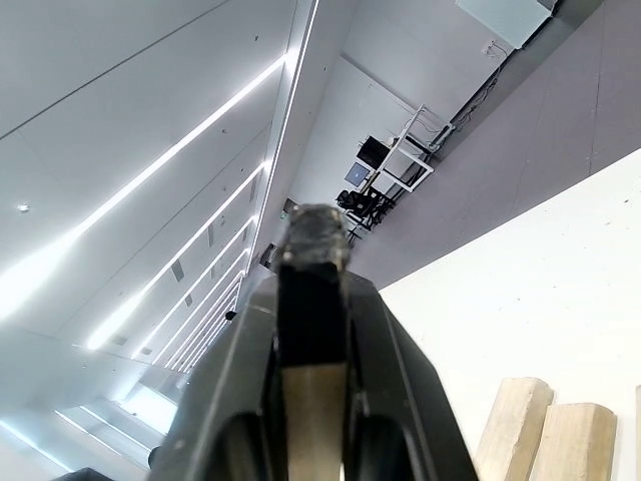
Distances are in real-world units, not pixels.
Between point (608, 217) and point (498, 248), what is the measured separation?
0.148m

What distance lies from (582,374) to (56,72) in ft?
7.933

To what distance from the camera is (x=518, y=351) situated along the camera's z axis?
297mm

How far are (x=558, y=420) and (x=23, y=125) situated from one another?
8.080ft

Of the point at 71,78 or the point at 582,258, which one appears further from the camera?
the point at 71,78

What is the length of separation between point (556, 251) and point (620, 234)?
0.209 ft

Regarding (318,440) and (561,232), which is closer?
(318,440)

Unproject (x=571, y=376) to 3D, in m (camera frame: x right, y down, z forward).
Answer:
(0.197, 0.092, 0.236)

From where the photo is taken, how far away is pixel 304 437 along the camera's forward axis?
7.0 centimetres

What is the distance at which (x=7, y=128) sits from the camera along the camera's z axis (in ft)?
5.196

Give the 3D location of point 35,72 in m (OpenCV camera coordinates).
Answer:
(-1.476, -0.963, 1.544)

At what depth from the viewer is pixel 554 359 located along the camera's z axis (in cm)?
25.8

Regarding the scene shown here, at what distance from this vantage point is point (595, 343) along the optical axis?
23.5 centimetres

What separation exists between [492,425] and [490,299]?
0.562 ft

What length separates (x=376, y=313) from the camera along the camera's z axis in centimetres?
7.6

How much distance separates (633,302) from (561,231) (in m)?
0.138

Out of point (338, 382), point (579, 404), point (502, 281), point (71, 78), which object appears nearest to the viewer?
point (338, 382)

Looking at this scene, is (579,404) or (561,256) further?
(561,256)

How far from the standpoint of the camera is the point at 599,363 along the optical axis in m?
0.223

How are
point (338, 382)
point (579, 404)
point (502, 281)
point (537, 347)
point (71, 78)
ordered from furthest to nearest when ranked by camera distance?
1. point (71, 78)
2. point (502, 281)
3. point (537, 347)
4. point (579, 404)
5. point (338, 382)

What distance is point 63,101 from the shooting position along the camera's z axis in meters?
1.768

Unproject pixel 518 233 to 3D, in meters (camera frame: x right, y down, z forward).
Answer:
(0.272, -0.033, 0.417)

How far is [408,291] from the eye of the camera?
25.34 inches
